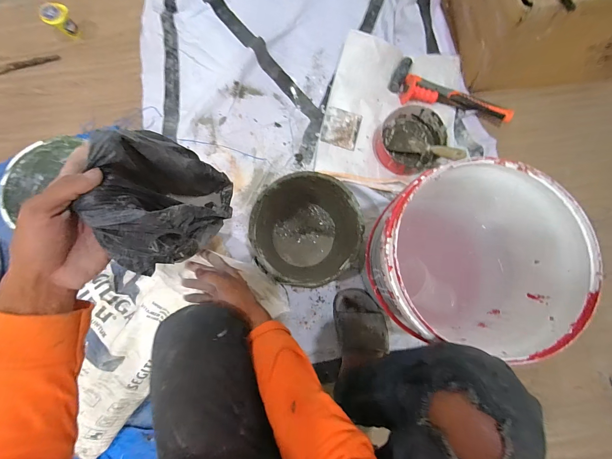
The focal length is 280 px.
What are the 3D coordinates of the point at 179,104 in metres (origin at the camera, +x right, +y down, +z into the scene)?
(-0.396, -0.390, 0.885)

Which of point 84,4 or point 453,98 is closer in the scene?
point 453,98

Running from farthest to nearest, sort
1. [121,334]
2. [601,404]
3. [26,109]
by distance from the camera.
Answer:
[26,109]
[601,404]
[121,334]

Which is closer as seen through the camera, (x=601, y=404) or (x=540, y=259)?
(x=540, y=259)

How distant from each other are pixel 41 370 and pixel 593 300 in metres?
0.701

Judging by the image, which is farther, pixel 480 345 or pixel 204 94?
pixel 204 94

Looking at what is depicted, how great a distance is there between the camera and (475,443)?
24.1 centimetres

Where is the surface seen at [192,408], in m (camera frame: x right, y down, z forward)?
(-0.146, 0.230, 0.364)

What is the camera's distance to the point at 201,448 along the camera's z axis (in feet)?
1.188

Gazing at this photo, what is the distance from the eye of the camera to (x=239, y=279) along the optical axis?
1.629 feet

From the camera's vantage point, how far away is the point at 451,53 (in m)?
0.910

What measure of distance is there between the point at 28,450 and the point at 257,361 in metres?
0.255

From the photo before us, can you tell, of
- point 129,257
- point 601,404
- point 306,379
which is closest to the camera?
point 129,257

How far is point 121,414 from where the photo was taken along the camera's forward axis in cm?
66.4

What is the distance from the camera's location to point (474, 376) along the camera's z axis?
0.265 m

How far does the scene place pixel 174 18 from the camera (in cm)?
93.0

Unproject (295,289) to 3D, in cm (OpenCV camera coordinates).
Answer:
(-2.8, 16.1, 76.0)

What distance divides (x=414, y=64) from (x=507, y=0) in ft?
0.851

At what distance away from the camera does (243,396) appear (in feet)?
1.308

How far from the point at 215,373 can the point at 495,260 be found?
1.989 feet

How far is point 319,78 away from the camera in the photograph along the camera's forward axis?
2.929ft

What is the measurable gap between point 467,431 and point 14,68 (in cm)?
143.9

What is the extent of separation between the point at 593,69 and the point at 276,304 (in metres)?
1.137
